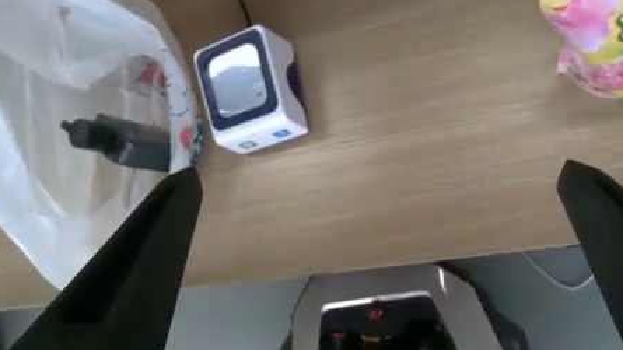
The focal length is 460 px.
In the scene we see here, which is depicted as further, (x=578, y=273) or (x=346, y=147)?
(x=578, y=273)

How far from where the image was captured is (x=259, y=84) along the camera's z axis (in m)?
0.491

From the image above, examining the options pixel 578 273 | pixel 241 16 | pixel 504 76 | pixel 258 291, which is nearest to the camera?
pixel 504 76

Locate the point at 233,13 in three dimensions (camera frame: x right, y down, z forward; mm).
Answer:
(-95, -199, 587)

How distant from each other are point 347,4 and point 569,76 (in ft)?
0.795

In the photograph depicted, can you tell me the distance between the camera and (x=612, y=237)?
9.5cm

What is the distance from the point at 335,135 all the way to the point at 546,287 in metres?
0.848

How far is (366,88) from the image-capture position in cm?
49.4

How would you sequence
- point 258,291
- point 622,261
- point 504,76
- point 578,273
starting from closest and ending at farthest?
point 622,261 < point 504,76 < point 578,273 < point 258,291

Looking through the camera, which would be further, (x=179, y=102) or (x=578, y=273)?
(x=578, y=273)

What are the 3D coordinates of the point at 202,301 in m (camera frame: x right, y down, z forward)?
(-0.336, 0.395, 1.427)

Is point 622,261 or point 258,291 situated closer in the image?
point 622,261

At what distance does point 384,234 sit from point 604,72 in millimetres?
240

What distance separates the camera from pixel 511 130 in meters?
0.426

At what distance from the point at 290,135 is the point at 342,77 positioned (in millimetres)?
85

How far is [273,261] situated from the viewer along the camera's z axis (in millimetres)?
516

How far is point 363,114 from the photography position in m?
0.492

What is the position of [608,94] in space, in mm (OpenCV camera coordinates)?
(263, -71, 391)

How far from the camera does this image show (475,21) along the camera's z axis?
452mm

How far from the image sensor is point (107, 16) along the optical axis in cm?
54.1

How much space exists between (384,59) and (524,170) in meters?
0.184

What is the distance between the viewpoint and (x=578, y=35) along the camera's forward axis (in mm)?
298

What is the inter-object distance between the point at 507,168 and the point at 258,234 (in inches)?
10.94
